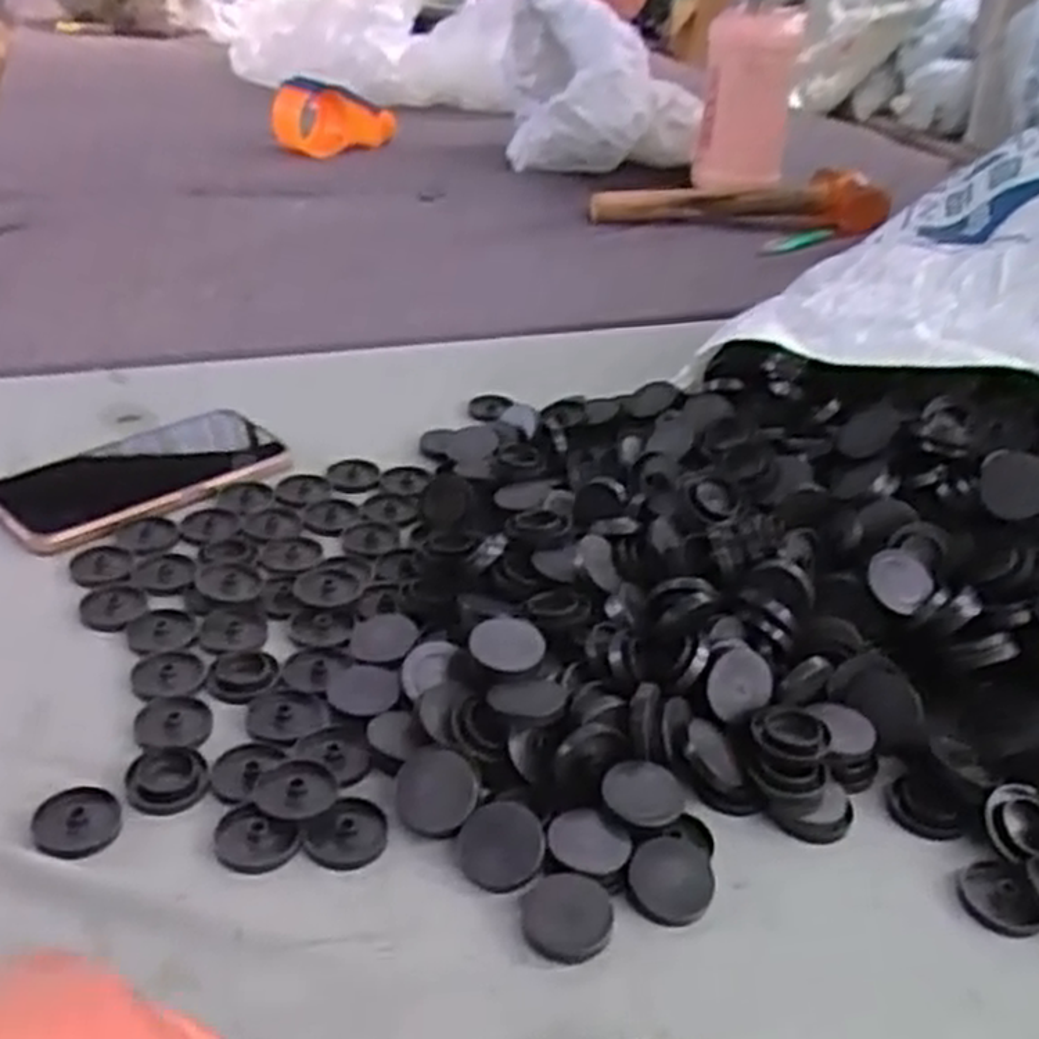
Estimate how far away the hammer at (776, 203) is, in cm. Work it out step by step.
Edge pixels: (592, 194), (890, 209)
Real size across the line of sight ~ 30.7 cm
Apparent size = sqrt((890 - 592)**2 + (209 - 194)**2) = 298 px
Focal length ~ 1110 px
Distance from the camera = focal length * real size / apparent size = 1110 * 30.7 / 298 = 114.4 cm
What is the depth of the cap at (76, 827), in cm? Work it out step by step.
Edge pixels: (30, 823), (121, 823)
Real size across the line of sight ~ 3.6 cm
Apparent size = 121 - 30 = 91 px
Distance from the camera = focal length * real size / apparent size = 1110 * 3.6 / 91 = 43.9 cm
